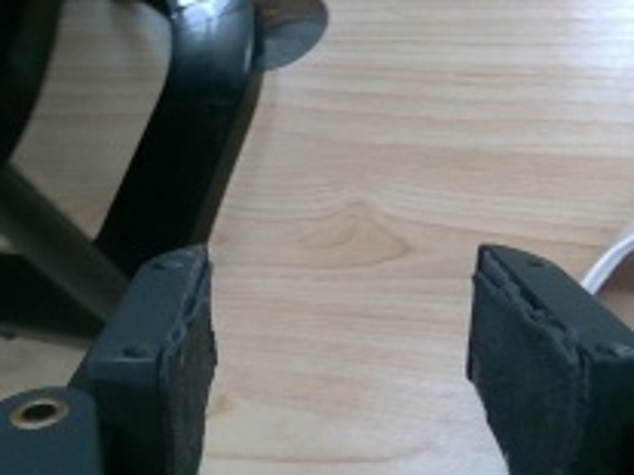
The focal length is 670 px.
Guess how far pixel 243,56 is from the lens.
Around 27 centimeters.

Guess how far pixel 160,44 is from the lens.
Around 31 centimeters.

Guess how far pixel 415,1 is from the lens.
Around 28 centimeters.

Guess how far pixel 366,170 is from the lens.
Around 24 centimeters.

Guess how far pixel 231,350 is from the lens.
Around 22 centimeters.

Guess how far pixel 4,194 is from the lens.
Around 16 centimeters.

